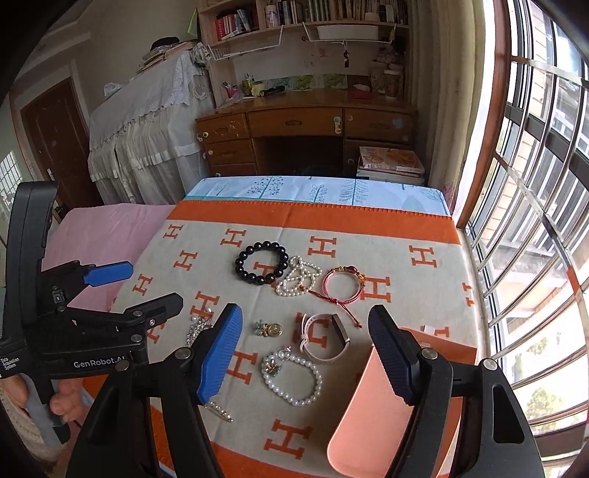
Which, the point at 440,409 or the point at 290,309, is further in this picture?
the point at 290,309

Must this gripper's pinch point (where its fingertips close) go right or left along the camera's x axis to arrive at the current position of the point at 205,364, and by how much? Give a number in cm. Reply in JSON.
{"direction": "left", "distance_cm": 3.6}

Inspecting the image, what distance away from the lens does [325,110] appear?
906mm

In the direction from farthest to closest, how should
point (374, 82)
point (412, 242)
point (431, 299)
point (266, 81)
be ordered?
point (266, 81), point (374, 82), point (412, 242), point (431, 299)

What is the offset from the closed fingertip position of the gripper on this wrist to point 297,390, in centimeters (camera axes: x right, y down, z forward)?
(-0.9, 13.3, 11.1)

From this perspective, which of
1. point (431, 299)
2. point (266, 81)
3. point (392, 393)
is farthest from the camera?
point (266, 81)

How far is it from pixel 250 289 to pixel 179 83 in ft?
4.661

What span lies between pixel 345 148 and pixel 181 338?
106.6 centimetres

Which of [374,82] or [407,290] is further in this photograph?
[374,82]

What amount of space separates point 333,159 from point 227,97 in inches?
35.12

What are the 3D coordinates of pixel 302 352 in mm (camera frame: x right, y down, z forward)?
(-3, 124, 264)

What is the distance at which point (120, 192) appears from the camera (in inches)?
57.43

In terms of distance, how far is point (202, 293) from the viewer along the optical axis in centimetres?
34.8

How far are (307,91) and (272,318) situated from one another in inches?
56.46

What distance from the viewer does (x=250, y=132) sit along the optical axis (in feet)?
3.535

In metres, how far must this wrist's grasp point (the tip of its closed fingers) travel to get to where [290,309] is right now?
0.194

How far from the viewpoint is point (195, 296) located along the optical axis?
0.345m

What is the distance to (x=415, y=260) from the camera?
348mm

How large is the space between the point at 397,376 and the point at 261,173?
134.3 centimetres

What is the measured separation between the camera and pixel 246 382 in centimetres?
25.0

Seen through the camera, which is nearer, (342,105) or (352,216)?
(352,216)

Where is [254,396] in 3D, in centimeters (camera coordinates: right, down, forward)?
(-6.3, 18.1, 23.7)

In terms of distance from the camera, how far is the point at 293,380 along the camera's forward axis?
25.0 cm

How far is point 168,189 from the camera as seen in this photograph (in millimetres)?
1370

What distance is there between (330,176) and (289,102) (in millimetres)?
490

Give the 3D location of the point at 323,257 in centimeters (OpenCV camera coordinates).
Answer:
(3.1, 0.7, 37.4)

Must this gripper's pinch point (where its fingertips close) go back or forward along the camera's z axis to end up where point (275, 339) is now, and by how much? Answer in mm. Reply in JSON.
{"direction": "forward", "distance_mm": 160}
